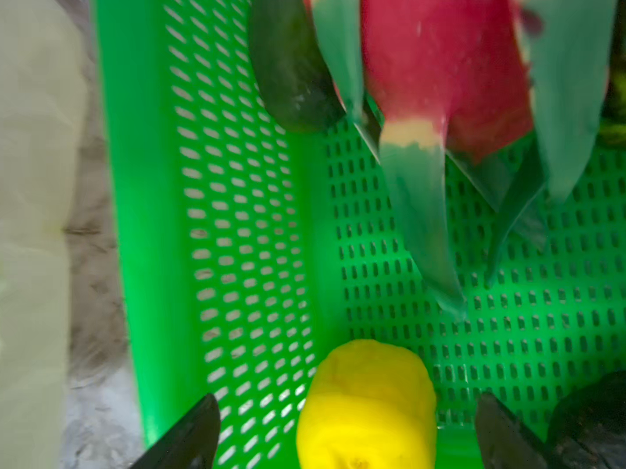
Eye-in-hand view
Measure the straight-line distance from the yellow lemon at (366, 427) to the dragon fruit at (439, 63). 0.122 m
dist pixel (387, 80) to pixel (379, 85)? 0.004 m
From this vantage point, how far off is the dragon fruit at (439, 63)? 0.080 m
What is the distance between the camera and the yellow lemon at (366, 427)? 0.114 m
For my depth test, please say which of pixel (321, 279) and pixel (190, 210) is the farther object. pixel (321, 279)
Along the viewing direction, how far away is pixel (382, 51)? 0.087 m
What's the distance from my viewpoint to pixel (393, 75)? 0.090 m
